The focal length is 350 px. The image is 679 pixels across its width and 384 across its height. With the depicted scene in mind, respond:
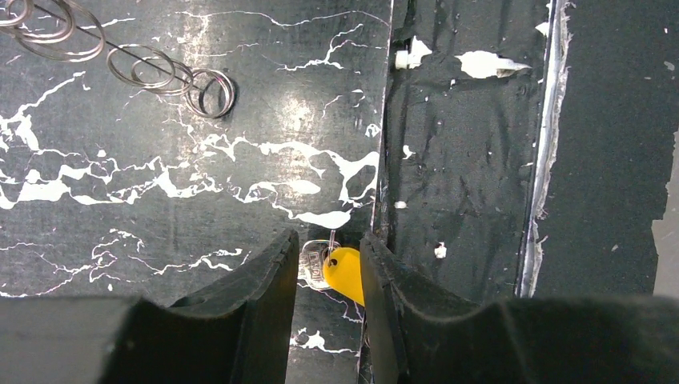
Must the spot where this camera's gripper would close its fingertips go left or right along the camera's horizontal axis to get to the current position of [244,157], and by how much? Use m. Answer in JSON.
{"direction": "left", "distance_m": 0.042}

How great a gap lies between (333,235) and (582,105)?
12.8cm

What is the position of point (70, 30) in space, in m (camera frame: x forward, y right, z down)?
(0.178, -0.137, -0.086)

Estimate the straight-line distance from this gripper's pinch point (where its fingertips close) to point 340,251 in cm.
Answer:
2.1

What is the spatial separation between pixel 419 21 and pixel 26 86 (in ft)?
0.68

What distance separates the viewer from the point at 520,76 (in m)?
0.16

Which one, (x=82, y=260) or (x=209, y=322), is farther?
(x=82, y=260)

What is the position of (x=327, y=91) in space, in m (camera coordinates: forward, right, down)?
(0.166, -0.003, -0.050)

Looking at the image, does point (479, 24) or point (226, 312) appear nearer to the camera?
point (226, 312)

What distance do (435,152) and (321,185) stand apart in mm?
57

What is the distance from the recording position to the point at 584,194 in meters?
0.15

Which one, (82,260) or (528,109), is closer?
(528,109)

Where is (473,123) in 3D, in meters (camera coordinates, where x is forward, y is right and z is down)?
(0.163, 0.066, -0.034)

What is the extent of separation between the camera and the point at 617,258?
0.16 m

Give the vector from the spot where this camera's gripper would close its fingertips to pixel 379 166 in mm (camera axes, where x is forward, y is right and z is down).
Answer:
(17, 24, -31)

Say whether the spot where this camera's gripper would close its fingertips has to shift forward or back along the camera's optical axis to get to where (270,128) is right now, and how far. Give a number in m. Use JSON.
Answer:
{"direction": "forward", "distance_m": 0.021}

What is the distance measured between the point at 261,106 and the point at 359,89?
0.160 ft

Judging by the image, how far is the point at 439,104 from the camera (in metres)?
0.16

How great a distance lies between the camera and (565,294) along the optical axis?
0.16 metres

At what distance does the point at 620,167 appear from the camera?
6.02 inches

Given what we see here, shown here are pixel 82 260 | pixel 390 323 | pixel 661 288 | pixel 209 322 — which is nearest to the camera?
pixel 209 322

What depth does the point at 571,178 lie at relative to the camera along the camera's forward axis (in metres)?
0.15

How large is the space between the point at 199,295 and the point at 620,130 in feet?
0.60

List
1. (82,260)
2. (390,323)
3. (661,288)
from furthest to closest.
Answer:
(82,260)
(661,288)
(390,323)

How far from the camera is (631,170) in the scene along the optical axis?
153 mm

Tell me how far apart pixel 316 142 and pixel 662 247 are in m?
0.16

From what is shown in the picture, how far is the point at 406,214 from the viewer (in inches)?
6.64
